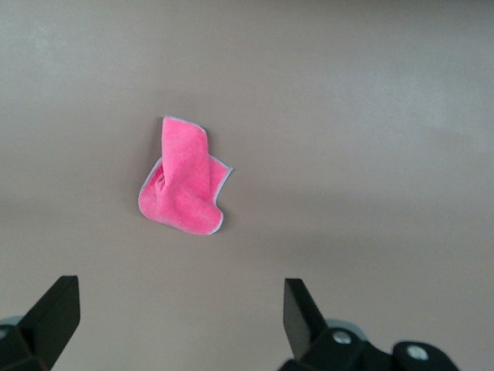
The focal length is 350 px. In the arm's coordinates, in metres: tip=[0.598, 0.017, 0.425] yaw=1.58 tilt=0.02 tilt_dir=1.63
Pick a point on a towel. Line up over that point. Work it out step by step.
Towel: at (182, 186)
Going straight down, the gripper lands at: (192, 167)
Offset right in the picture: about -0.017 m
Offset up in the picture: about -0.028 m
Picture right, in the arm's axes = (cos(yaw), sin(yaw)) = (cos(1.58), sin(1.58)) = (-0.009, 1.000)
Picture up, in the arm's axes = (-sin(yaw), cos(yaw)) = (-1.000, -0.009)
Move = offset right * picture right + offset up * picture up = -0.017 * (-0.009, 1.000) + (-0.028) * (-1.000, -0.009) = (0.028, -0.017) m
Target = tip + move = (0.598, 0.017) + (0.028, -0.017) = (0.626, 0.000) m
Length of the move = sqrt(0.028^2 + (-0.017)^2) = 0.033 m
Lined up already (within 0.02 m)? 0.033 >= 0.02, so no
